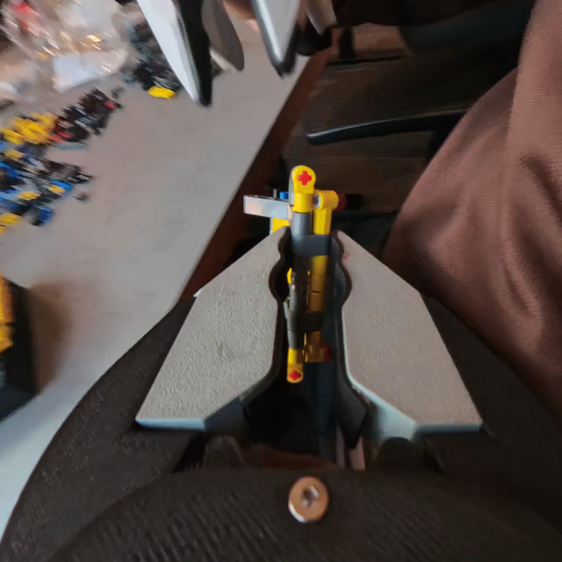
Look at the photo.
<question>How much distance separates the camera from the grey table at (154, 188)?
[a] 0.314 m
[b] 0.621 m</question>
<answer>[a] 0.314 m</answer>
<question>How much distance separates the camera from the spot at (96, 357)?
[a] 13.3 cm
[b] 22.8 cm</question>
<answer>[b] 22.8 cm</answer>
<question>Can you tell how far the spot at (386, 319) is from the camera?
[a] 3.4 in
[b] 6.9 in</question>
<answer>[a] 3.4 in</answer>
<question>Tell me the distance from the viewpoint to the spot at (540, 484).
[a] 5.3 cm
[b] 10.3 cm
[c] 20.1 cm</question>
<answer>[a] 5.3 cm</answer>
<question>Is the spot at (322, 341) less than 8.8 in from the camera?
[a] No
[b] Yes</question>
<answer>[b] Yes</answer>
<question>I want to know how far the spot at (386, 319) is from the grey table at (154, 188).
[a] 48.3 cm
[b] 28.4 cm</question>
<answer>[b] 28.4 cm</answer>
